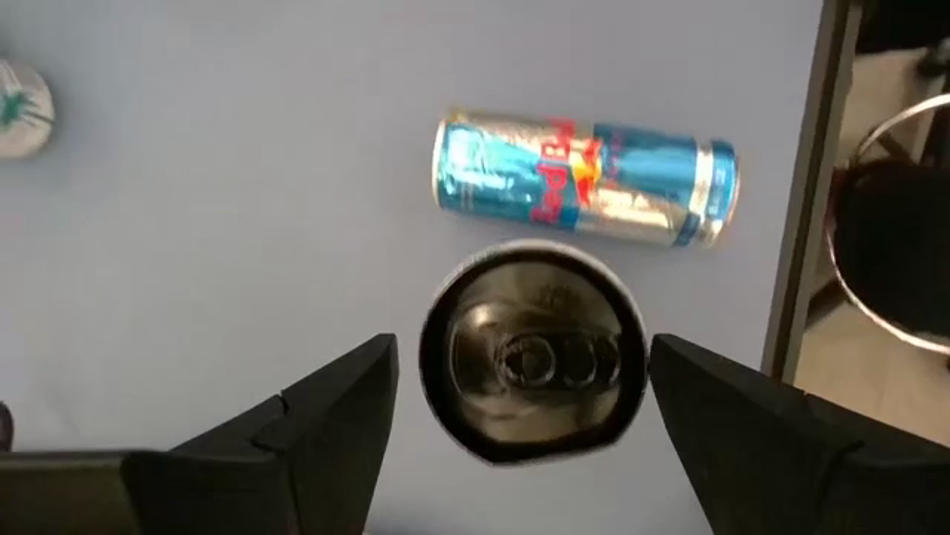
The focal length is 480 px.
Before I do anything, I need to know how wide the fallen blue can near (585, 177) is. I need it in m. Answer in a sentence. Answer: The fallen blue can near (585, 177) is approximately 0.049 meters in width.
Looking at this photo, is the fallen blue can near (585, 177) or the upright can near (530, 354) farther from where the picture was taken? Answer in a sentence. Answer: For the fallen blue can near (585, 177) versus the upright can near (530, 354), the deeper object is the fallen blue can.
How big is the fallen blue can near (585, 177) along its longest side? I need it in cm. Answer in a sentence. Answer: The true length of the fallen blue can near (585, 177), not its pixel size, is 13.8 centimeters.
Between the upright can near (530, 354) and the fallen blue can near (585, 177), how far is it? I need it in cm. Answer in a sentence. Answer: The vector from the fallen blue can near (585, 177) to the upright can near (530, 354) has a length of 12.3 centimeters.
